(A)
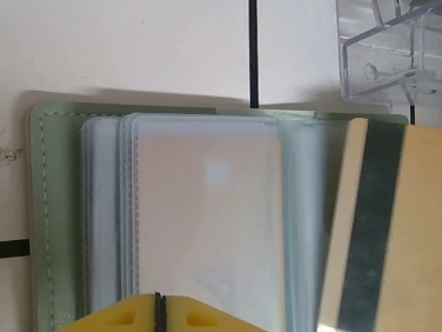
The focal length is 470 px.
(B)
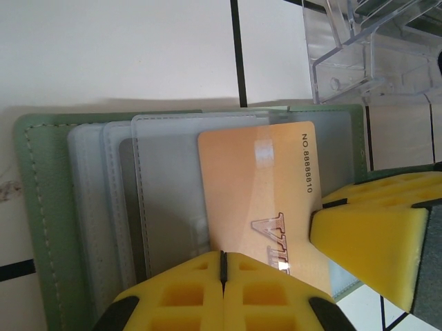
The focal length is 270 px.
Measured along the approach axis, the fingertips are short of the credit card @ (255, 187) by 0.7 inches.
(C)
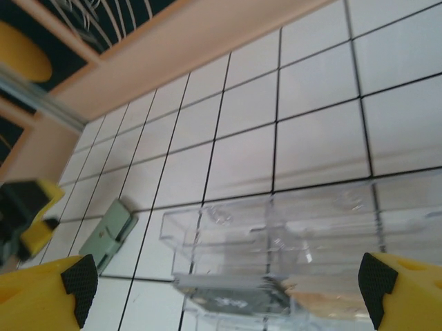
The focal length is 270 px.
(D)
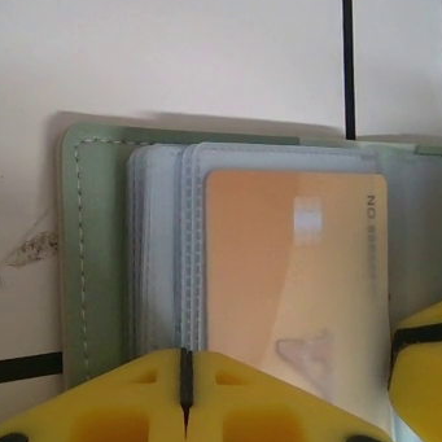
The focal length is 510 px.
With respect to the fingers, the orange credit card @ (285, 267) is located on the right.
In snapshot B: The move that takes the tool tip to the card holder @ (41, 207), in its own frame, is 2.0 inches left, 1.2 inches up and 0.3 inches back.
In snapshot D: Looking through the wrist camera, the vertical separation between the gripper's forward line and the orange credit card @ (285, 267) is 0.4 inches up.
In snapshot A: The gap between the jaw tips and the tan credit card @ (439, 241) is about 4.2 inches.
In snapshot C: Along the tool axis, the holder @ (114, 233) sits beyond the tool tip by 9.9 inches.
